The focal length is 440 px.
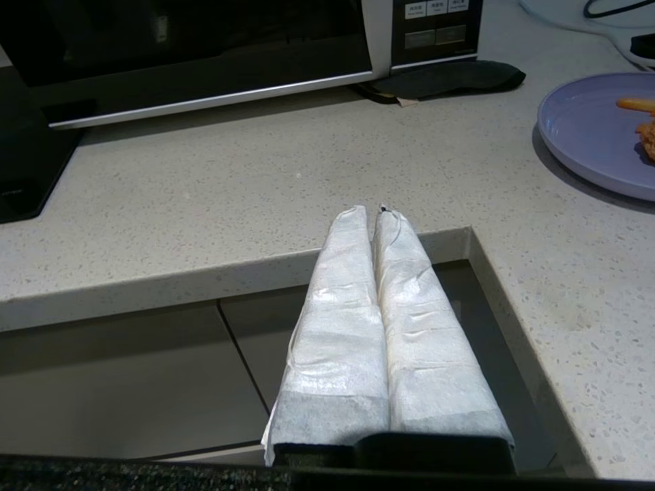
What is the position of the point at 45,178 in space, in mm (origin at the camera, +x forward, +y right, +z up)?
(452, -291, 69)

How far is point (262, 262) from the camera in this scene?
326mm

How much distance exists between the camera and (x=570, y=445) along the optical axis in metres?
0.229

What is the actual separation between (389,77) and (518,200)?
23.0cm

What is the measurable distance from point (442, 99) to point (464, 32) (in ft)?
0.265

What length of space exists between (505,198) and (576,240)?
57 millimetres

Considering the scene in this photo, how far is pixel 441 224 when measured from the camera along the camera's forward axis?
32.3 cm

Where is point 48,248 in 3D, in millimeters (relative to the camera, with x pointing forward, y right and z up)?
(377, -240, -3)

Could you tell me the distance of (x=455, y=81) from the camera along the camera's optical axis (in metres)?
0.460

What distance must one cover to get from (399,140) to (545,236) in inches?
6.33

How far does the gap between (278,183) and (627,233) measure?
10.40 inches

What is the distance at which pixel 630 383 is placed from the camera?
0.230 metres

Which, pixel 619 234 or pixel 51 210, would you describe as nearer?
pixel 619 234

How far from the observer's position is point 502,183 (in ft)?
1.114

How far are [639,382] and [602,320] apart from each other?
0.038 meters

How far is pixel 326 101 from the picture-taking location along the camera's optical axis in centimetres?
47.9

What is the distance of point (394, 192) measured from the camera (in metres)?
0.355

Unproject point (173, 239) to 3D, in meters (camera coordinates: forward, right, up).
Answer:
(0.358, -0.125, 0.005)

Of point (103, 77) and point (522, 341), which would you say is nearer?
point (522, 341)

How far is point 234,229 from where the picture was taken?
356mm
